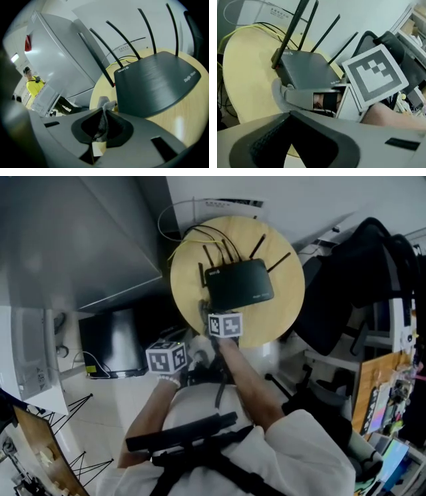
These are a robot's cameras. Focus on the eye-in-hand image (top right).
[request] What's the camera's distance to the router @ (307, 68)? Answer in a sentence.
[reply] Looking through the camera, the router @ (307, 68) is about 337 millimeters away.
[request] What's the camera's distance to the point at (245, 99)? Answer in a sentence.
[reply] Looking through the camera, the point at (245, 99) is about 190 millimeters away.
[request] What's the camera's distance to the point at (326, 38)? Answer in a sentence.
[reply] Looking through the camera, the point at (326, 38) is about 834 millimeters away.
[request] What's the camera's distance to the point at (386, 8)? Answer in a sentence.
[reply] Looking through the camera, the point at (386, 8) is about 889 millimeters away.
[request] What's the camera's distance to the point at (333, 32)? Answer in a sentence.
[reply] Looking through the camera, the point at (333, 32) is about 805 millimeters away.
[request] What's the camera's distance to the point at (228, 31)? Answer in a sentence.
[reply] Looking through the camera, the point at (228, 31) is about 402 millimeters away.
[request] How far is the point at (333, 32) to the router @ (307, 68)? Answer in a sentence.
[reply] The distance of the point at (333, 32) from the router @ (307, 68) is about 606 millimeters.
